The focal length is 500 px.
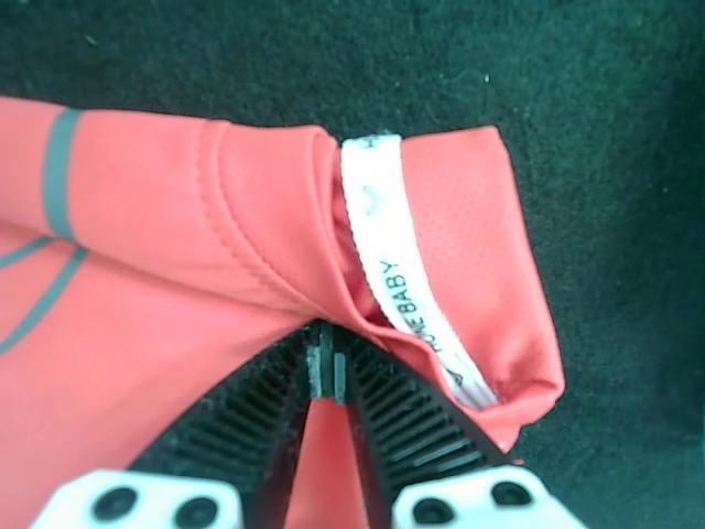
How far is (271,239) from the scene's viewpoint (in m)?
0.114

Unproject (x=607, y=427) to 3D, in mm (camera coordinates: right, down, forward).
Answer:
(67, 44, 137)

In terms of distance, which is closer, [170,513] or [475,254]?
[170,513]

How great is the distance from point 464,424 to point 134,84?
10.1 cm

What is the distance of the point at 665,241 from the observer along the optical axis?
121 mm

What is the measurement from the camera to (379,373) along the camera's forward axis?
10.7 centimetres

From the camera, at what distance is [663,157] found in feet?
0.379

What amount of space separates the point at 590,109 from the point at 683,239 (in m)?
0.040

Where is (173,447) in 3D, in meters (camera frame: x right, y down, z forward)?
(-0.033, 0.031, 0.086)

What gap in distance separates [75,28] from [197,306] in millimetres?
67

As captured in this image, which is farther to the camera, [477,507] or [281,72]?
[281,72]

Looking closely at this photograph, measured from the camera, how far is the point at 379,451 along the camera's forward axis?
0.089 metres

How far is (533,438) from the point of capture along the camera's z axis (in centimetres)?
13.8

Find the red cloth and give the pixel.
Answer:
(166, 276)

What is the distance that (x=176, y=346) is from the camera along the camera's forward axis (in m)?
0.124

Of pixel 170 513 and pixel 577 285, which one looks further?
pixel 577 285

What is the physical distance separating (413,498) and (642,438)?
94 mm

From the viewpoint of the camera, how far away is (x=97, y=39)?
0.109 meters
